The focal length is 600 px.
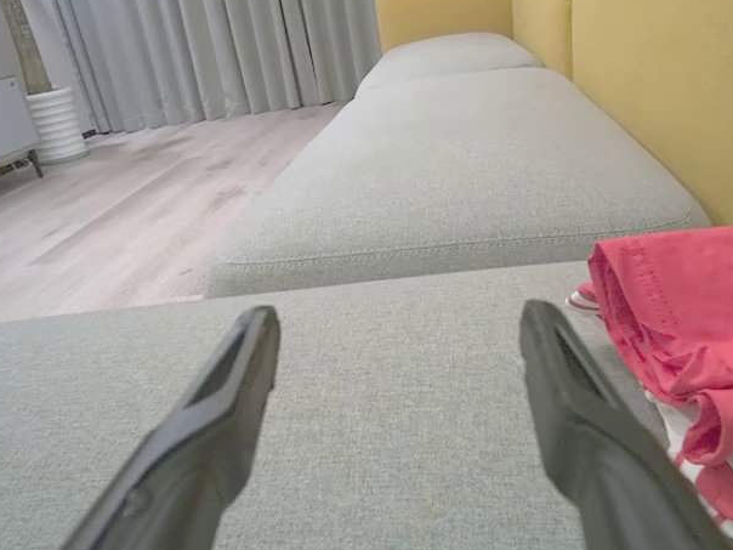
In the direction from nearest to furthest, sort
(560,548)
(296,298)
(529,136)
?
(560,548) < (296,298) < (529,136)

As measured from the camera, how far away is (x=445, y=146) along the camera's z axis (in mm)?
819

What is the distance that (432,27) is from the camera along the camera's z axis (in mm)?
2703

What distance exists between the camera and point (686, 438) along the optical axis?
20.8 centimetres

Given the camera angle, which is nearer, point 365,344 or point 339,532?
point 339,532

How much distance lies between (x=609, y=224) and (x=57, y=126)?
3.26m

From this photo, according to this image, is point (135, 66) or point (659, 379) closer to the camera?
point (659, 379)

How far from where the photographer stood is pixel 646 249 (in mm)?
251

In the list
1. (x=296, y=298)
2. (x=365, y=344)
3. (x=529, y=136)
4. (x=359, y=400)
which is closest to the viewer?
(x=359, y=400)

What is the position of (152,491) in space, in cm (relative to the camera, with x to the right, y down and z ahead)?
(-2.6, 2.6, 7.3)

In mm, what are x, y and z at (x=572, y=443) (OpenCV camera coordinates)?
(29, 23, 82)

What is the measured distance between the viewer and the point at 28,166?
10.557 feet

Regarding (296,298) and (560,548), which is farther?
(296,298)

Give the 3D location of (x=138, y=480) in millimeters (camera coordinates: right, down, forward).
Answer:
(-28, 25, 74)

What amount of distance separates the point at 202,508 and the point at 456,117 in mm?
985

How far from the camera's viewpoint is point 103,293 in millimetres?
1504

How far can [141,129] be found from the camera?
12.841 feet

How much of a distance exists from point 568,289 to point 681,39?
21.56 inches

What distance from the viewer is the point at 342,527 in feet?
0.76

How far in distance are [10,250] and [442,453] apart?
206.9cm

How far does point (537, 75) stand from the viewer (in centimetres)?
132.4

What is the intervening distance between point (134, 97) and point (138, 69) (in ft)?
0.59

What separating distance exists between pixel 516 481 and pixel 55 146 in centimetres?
348.3
